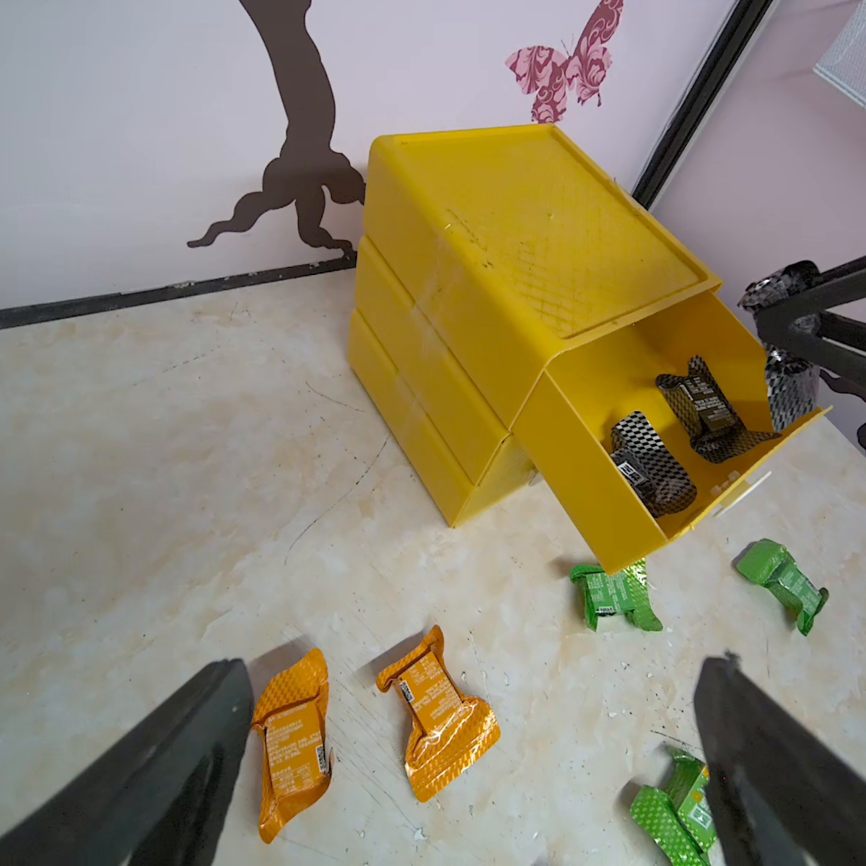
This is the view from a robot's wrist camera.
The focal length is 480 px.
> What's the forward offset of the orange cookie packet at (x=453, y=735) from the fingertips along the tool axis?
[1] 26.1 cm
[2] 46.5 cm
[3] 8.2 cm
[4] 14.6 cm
4
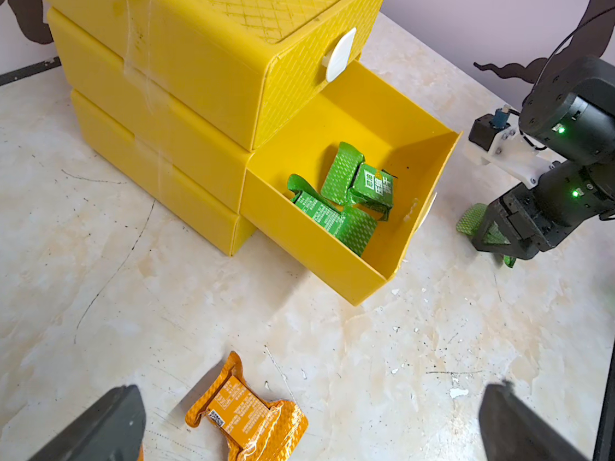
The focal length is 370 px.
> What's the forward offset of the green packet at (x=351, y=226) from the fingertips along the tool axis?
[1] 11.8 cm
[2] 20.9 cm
2
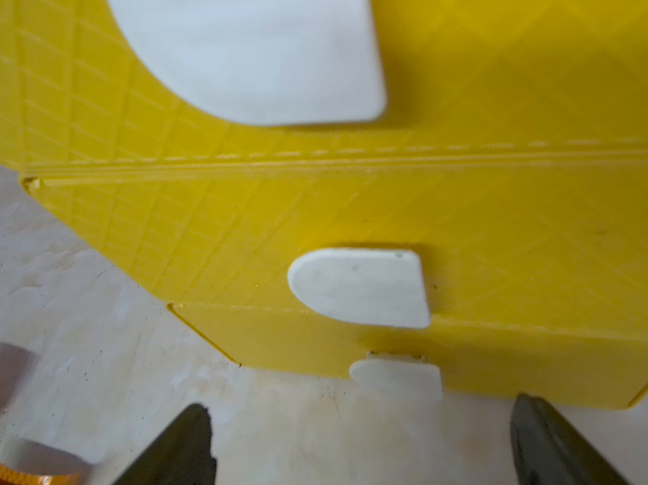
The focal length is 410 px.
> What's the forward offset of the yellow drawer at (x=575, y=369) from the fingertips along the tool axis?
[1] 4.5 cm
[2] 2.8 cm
1
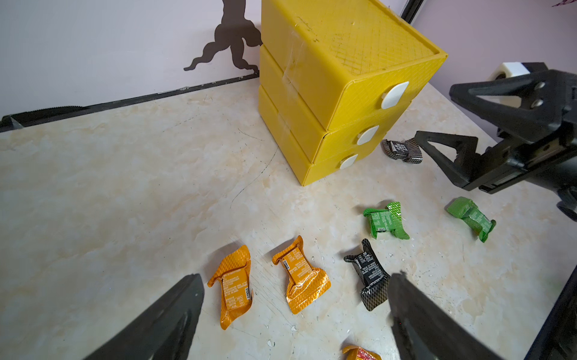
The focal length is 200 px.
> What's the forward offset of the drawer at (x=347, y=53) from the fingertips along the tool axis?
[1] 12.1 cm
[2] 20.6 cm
2
